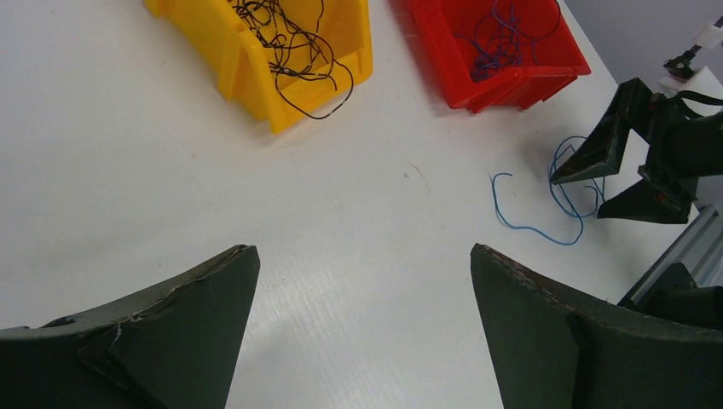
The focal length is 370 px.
Let me know the depth of point (670, 18). Answer in cm. Spell it out.

fifty-seven centimetres

Say whether point (36, 134) sits closer to the lens than point (606, 131) does.

yes

I'd like to know which is nearer the camera: point (78, 306) or point (345, 328).

point (78, 306)

Let me know the depth of point (409, 290). Answer in cm. Spell it out.

thirty-one centimetres

Let me check the distance from point (670, 18) to point (606, 131). Answer in cm. Spell it out.

thirty-seven centimetres

What distance is point (500, 366) from the camera at in cm? Spell it out.

twelve centimetres

Determine the distance from point (36, 134) to point (409, 290). Answer in cm. Spell it out.

twenty-eight centimetres

